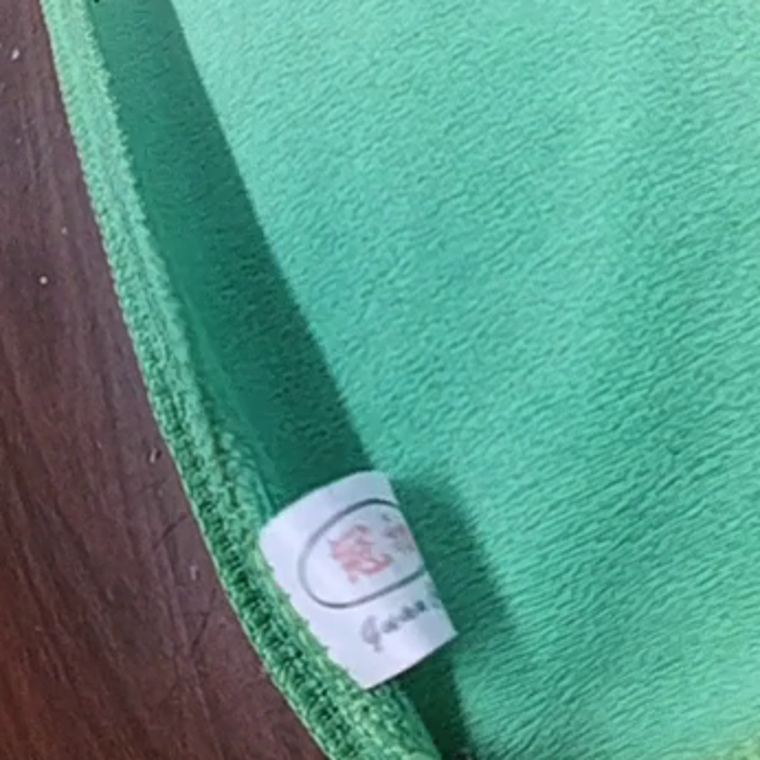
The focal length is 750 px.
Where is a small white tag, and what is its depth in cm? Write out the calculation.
Pixel: (339, 550)
Opposite edges: (313, 492), (402, 670)
Apparent span = √((402 − 313)² + (670 − 492)²) = 199 px
Real span ≈ 2.7 cm
Distance = focal length × real span ÷ apparent span = 750 × 2.7 ÷ 199 = 10.2 cm
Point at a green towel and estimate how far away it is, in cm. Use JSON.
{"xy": [666, 225], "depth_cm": 9.9}
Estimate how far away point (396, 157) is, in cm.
11.6
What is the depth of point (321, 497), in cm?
10.1
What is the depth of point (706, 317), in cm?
9.7
